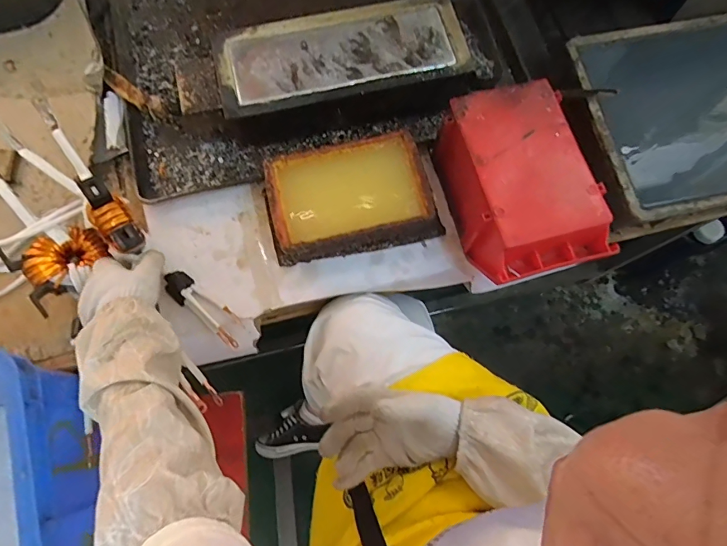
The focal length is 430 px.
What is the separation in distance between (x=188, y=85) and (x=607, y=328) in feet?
4.54

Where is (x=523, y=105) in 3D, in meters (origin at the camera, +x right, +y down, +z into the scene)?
(0.201, -0.209, 0.534)

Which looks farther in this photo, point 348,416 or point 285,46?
point 285,46

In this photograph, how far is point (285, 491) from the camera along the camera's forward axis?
988 millimetres

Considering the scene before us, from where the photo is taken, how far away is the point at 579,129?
60.4 centimetres

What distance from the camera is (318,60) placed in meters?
0.58

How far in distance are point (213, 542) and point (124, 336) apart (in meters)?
0.22

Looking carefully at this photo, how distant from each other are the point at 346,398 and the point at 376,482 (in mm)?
128

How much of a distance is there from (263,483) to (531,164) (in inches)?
34.32

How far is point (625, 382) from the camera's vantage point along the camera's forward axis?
135.0 cm

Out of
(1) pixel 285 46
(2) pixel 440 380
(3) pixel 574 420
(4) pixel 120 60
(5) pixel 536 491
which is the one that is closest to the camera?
(5) pixel 536 491

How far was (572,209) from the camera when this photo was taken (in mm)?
494

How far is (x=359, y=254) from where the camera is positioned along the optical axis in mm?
591

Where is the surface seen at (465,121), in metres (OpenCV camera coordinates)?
(0.125, -0.184, 0.520)

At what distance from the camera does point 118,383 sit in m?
0.38

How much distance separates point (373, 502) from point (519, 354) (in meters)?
1.01

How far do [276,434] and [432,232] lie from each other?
1.814 ft

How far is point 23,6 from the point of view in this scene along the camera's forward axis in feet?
2.27

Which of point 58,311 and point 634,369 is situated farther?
point 634,369

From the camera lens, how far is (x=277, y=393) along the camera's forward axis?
87.4 cm

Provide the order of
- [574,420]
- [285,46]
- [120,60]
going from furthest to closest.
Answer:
[574,420] > [120,60] > [285,46]

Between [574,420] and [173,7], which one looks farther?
[574,420]

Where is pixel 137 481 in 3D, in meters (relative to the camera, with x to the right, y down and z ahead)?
(-0.160, 0.148, 0.309)
